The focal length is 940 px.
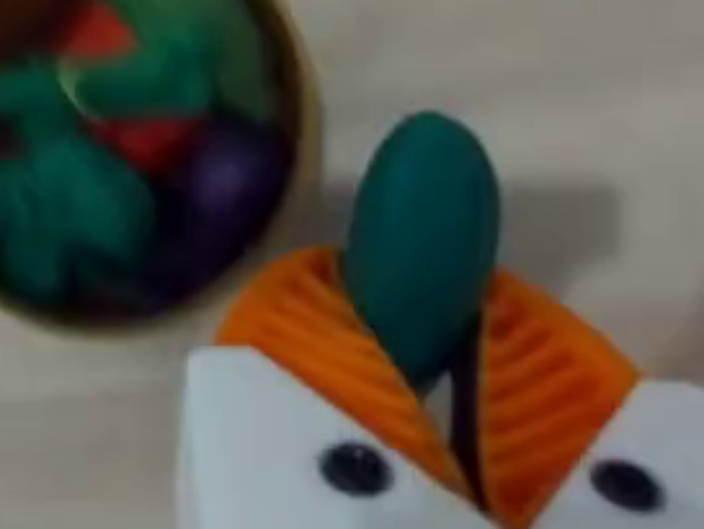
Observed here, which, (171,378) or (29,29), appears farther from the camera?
(171,378)

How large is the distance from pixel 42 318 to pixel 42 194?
44mm

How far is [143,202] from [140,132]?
40 mm

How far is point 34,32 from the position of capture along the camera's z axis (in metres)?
0.337

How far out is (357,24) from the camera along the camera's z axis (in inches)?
15.53

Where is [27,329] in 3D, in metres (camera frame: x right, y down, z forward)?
(-0.139, 0.028, 0.387)

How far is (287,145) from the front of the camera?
35.1 cm

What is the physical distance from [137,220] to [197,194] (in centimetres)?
4.0

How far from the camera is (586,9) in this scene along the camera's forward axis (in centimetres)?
39.6

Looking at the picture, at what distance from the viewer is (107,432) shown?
1.268 feet

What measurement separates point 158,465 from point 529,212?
182 millimetres

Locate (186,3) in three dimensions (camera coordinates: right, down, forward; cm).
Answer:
(-5.1, -8.2, 28.9)

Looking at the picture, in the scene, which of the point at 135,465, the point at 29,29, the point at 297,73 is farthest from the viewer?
the point at 135,465

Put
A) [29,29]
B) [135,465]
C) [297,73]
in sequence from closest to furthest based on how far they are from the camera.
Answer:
[297,73], [29,29], [135,465]

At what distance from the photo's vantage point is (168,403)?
1.272 ft

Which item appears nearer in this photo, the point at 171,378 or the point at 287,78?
the point at 287,78

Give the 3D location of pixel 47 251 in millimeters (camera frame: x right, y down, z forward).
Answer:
(-103, -4, 307)

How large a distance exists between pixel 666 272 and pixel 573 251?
0.034 m

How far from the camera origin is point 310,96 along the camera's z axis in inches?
11.78

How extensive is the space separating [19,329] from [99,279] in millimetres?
88

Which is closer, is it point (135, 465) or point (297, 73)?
point (297, 73)

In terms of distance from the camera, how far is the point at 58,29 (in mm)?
344

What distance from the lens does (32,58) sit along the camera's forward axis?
341 mm
